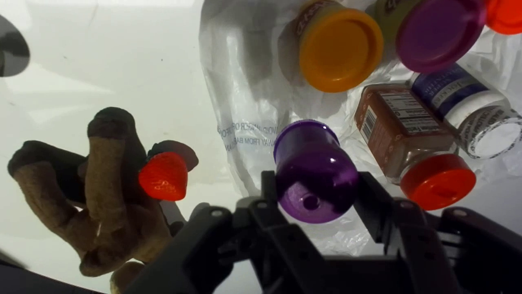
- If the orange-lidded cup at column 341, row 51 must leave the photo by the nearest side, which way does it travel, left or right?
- right
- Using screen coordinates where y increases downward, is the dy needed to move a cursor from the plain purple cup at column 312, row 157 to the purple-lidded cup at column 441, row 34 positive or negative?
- negative
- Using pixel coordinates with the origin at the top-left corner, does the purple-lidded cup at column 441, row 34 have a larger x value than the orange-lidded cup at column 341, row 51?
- yes
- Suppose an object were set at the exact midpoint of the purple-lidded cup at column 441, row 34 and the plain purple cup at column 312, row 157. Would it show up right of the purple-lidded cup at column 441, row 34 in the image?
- no
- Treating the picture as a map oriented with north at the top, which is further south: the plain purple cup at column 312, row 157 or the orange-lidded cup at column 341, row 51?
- the plain purple cup
